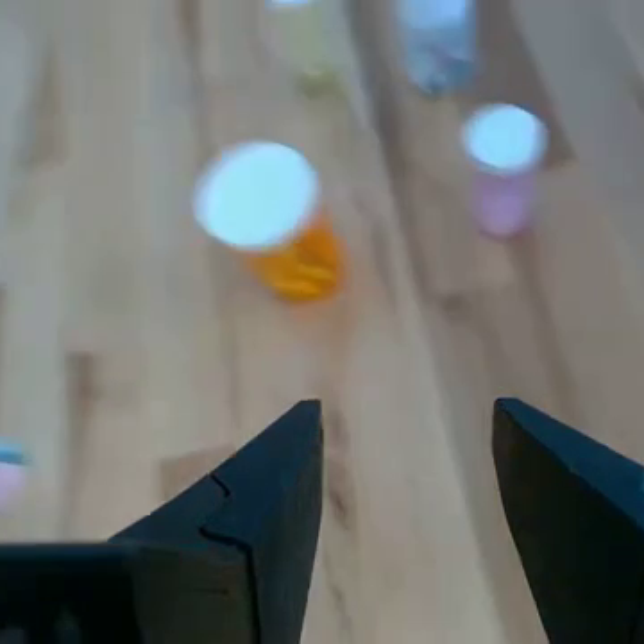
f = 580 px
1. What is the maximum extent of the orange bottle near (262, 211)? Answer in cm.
7.4 cm
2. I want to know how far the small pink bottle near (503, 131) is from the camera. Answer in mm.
212 mm
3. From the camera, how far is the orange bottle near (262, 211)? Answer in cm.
21.7 cm
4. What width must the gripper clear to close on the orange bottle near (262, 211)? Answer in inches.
1.6 in
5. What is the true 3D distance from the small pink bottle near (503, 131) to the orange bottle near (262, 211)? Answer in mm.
94 mm
